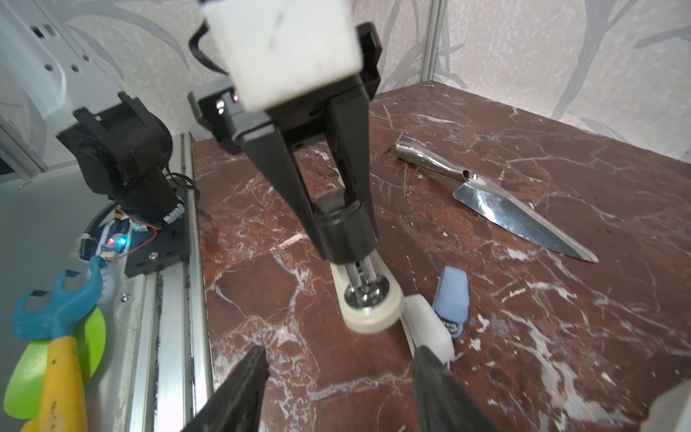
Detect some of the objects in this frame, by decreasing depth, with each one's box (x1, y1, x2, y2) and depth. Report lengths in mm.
1. silver kitchen knife: [393, 143, 599, 263]; 327 mm
2. blue plastic object: [432, 266, 469, 338]; 209 mm
3. white plastic object: [401, 294, 455, 364]; 198 mm
4. white plastic object: [330, 251, 403, 334]; 126 mm
5. white plastic object: [201, 0, 363, 112]; 54 mm

